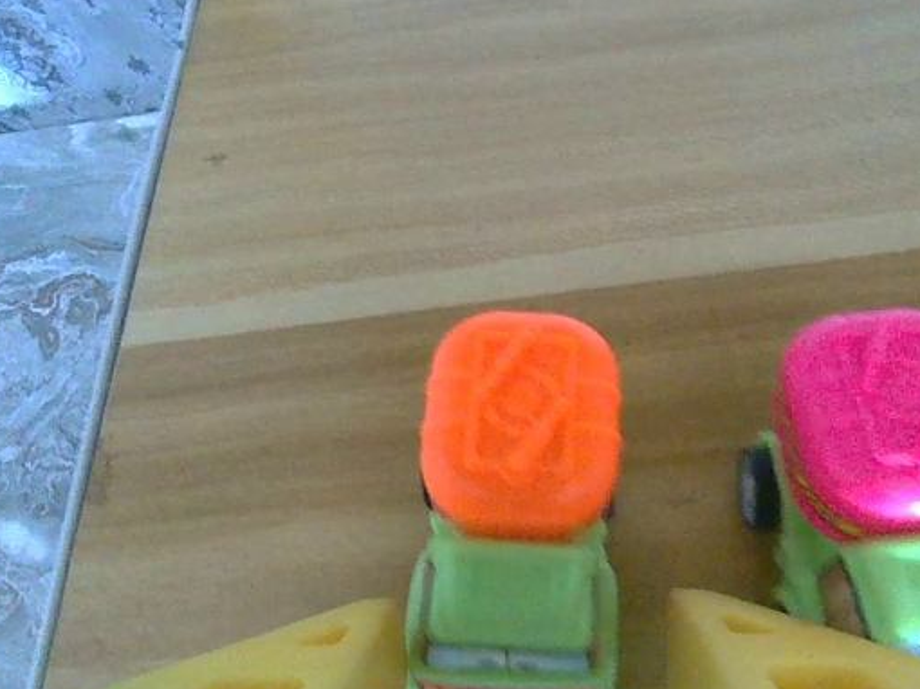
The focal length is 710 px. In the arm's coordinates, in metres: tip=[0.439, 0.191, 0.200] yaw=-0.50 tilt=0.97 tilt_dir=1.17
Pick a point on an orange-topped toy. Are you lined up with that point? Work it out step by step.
Orange-topped toy: pixel (518, 523)
Going straight down, the gripper lands at: (535, 628)
Gap right in the picture ≈ 0.001 m
Gap up in the picture ≈ 0.009 m
Picture right, in the arm's axes = (cos(yaw), sin(yaw)) = (cos(-0.50), sin(-0.50)) = (0.878, -0.479)
Picture up, in the arm's axes = (-sin(yaw), cos(yaw)) = (0.479, 0.878)
Move = gap right × picture right + gap up × picture up = 0.001 × (0.878, -0.479) + 0.009 × (0.479, 0.878) = (0.005, 0.007) m
New position = tip + move = (0.439, 0.191) + (0.005, 0.007) = (0.444, 0.198) m
Length of the move = √(0.005² + 0.007²) = 0.009 m
Lined up (within 0.02 m)? 0.009 < 0.02, so yes
